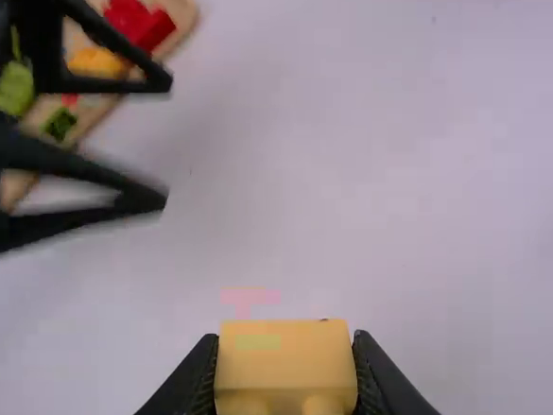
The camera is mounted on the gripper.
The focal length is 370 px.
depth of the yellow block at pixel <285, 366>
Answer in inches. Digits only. 3.3
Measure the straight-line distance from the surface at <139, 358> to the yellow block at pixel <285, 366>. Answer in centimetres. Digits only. 23.5
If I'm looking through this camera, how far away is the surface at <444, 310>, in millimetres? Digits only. 221
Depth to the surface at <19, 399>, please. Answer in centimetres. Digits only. 30.0
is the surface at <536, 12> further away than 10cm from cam Yep.
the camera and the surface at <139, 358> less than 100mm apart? Nope.
